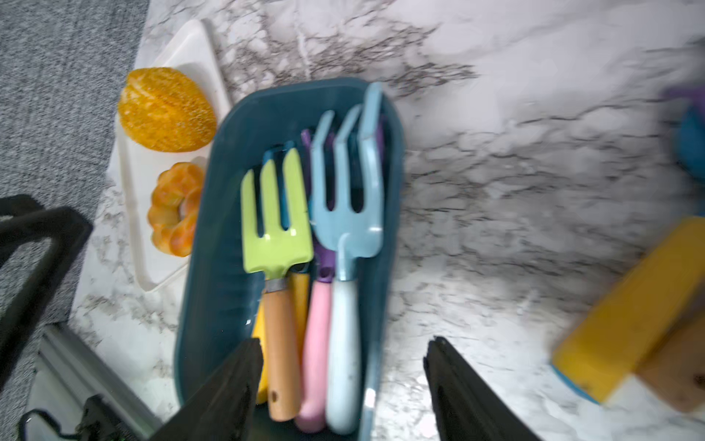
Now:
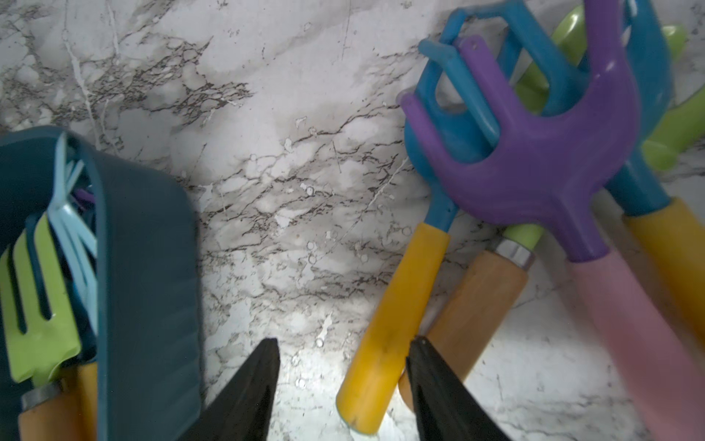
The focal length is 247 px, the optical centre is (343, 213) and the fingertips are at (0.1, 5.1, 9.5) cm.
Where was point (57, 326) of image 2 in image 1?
[292, 237]
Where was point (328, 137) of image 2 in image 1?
[561, 123]
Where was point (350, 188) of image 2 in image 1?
[582, 173]
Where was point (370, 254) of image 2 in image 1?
[597, 239]
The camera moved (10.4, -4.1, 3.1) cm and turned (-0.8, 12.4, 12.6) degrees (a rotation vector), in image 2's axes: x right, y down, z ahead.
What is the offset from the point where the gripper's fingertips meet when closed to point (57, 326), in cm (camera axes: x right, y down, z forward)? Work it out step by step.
In image 1: (292, 237)
Lens distortion: small
Without the rotation = (292, 237) rotated by (0.8, -12.4, -12.6) degrees = (240, 252)
Parallax in x = 240 - 57 = 183 px
Pixels from centre = 240 - 343 = -103 px
Depth = (focal length · move right - pixels from centre · move ahead) / parallax = (247 · 10.4 - (-103) · 3.1) / 183 = (2568.8 - (-319.3)) / 183 = 2888.1 / 183 = 15.8 cm
Right of the camera ≈ -18.3 cm
Down from the camera ≈ 6.8 cm
From the fingertips = (right, down, depth) - fingertips = (-18.3, 6.8, 15.8) - (0.1, 5.1, 9.5) = (-18.4, 1.7, 6.3) cm
Between the fingers? no
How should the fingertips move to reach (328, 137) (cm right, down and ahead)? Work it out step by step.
In image 1: (561, 123)
Lens distortion: small
Without the rotation = (561, 123) rotated by (0.8, -12.4, -12.6) degrees = (461, 97)
Parallax in x = 461 - 328 = 133 px
Pixels from centre = 461 - 343 = 118 px
Depth = (focal length · move right - pixels from centre · move ahead) / parallax = (247 · 10.4 - 118 · 3.1) / 133 = (2568.8 - 365.8) / 133 = 2203 / 133 = 16.6 cm
Right of the camera ≈ -1.0 cm
Down from the camera ≈ -4.7 cm
From the fingertips = (right, down, depth) - fingertips = (-1.0, -4.7, 16.6) - (0.1, 5.1, 9.5) = (-1.1, -9.8, 7.1) cm
Between the fingers? no
